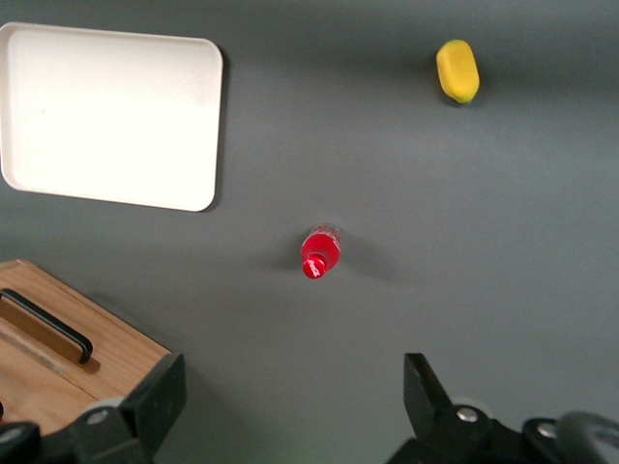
The gap from the gripper tips to the red bottle is around three hundred twenty-four millimetres.
